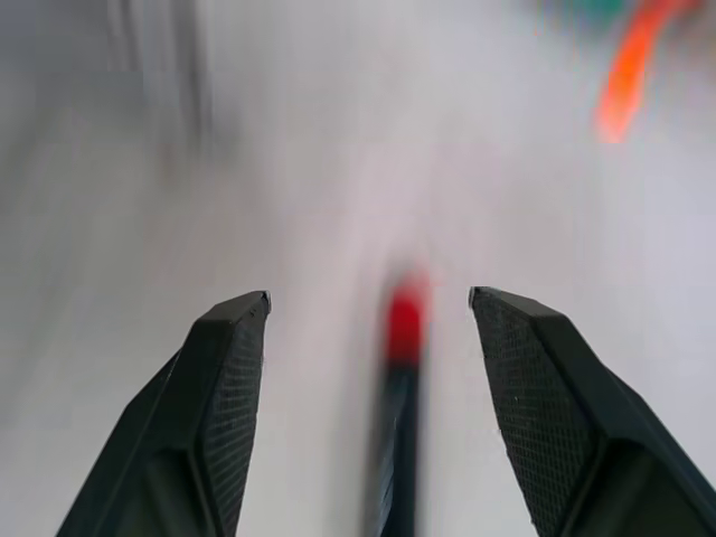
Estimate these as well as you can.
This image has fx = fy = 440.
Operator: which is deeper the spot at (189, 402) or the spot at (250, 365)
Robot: the spot at (250, 365)
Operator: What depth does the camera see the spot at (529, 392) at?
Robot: 3.0 in
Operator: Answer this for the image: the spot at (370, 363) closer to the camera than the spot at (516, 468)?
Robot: no
